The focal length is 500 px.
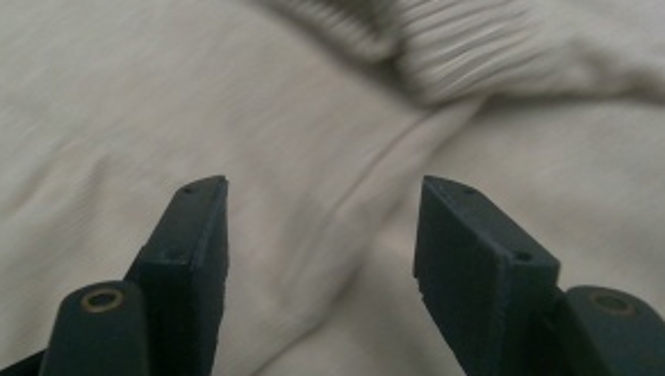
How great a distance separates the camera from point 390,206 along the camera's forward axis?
0.655 ft

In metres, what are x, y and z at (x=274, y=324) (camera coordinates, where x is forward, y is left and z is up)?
(0.172, 0.021, -0.048)

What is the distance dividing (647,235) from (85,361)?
221 mm

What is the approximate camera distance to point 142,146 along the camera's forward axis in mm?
197

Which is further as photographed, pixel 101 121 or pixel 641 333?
pixel 101 121

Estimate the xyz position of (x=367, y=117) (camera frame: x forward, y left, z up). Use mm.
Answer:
(217, -15, 30)

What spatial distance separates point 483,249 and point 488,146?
150 mm

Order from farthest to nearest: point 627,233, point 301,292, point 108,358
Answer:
1. point 627,233
2. point 301,292
3. point 108,358

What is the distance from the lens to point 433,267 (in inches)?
3.96

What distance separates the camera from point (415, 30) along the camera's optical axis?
0.220 metres

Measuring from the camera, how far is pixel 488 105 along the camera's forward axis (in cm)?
23.1

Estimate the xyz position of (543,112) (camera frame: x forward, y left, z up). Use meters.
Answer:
(0.234, -0.094, 0.034)

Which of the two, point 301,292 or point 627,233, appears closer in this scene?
point 301,292

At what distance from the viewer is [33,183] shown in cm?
17.9

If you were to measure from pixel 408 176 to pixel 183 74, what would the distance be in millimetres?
108

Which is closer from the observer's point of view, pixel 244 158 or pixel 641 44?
pixel 244 158

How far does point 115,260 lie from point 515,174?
166 mm

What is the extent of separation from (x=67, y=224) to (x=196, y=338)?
5.09 inches

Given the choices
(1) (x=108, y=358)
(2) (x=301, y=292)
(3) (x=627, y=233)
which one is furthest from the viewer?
(3) (x=627, y=233)

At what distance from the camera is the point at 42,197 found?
7.00 inches

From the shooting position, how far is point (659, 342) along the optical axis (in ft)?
0.217

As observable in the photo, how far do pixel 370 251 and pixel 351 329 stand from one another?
1.17 inches

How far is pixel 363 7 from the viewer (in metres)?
0.240
